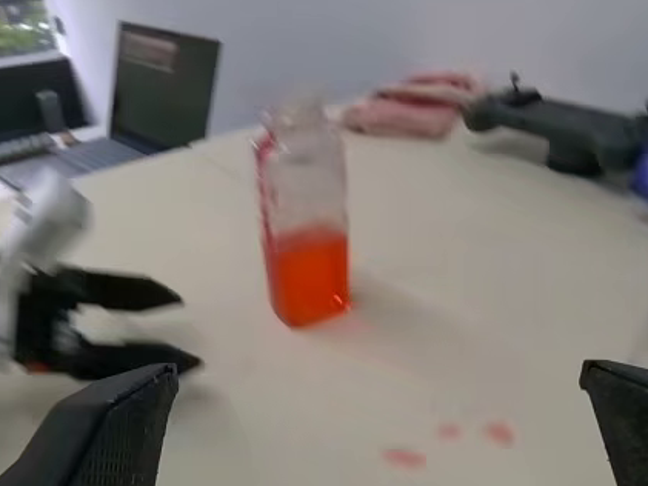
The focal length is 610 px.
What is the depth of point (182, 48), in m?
1.082
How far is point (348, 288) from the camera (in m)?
0.477
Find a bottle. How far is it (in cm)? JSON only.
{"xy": [299, 149], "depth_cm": 38.9}
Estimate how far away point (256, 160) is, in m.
0.393
